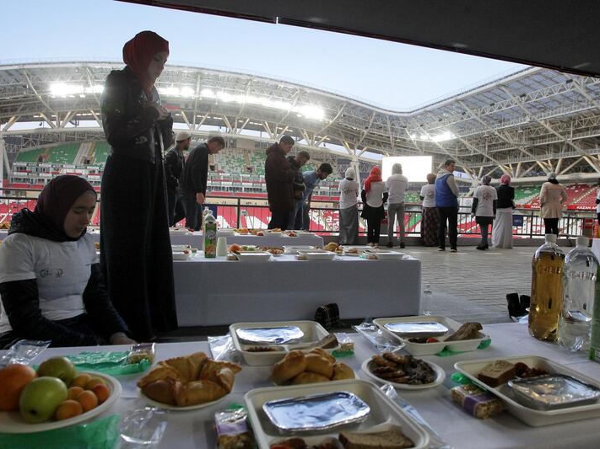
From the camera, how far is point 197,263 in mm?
2459

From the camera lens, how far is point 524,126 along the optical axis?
2575 cm

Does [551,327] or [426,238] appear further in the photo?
[426,238]

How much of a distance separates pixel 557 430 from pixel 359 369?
1.23 ft

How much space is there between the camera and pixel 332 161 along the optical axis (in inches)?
1232

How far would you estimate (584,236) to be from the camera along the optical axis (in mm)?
1138

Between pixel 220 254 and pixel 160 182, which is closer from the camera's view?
pixel 160 182

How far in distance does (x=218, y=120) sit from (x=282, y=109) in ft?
18.2

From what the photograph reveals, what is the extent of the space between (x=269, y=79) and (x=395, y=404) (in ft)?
82.0

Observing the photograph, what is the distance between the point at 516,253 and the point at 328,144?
2518cm

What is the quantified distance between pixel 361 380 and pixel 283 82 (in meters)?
25.1

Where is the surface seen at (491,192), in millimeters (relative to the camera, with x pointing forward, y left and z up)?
(8260, -3931, 658)

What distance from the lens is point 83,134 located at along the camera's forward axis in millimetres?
29666

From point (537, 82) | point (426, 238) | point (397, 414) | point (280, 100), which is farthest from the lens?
point (280, 100)

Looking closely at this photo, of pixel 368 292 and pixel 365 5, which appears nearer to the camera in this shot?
pixel 365 5

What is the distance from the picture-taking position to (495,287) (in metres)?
4.50

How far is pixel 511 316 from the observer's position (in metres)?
2.36

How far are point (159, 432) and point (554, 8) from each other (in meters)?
2.37

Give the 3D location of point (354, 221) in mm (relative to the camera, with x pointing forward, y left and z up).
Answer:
(7865, -1055, 49)

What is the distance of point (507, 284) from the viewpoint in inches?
185

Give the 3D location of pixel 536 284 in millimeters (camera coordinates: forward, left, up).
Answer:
(1174, -690, -175)

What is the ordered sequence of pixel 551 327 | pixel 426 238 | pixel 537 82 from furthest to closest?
1. pixel 537 82
2. pixel 426 238
3. pixel 551 327

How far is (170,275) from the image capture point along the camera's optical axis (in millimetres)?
2135
